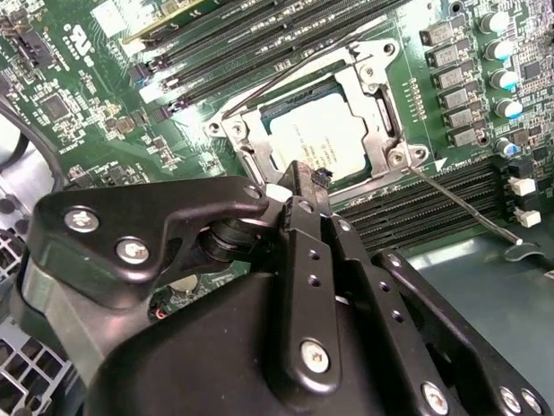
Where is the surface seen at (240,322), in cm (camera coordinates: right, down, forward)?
(-0.7, 2.3, 7.1)

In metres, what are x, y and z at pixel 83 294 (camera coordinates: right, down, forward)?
(-0.036, 0.016, 0.066)

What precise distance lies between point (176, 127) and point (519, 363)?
0.19 metres

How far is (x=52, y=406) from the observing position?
228 millimetres

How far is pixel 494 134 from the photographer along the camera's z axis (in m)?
0.18

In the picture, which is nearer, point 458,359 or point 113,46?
point 458,359

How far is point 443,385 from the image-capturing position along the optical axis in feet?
0.23

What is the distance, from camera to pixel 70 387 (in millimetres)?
248

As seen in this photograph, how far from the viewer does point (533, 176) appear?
0.19 m

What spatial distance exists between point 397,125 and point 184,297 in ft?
0.57

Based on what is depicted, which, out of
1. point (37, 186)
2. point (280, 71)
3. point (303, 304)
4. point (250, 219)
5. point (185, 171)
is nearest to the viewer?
point (303, 304)

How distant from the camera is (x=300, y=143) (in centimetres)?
18.0

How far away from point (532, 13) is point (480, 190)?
0.09 metres

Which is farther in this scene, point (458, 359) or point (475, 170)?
point (475, 170)

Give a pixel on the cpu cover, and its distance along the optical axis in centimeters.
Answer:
(370, 90), 17.2 centimeters

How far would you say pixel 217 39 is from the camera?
164 millimetres

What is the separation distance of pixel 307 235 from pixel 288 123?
0.09 m

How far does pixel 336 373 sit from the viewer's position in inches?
2.46
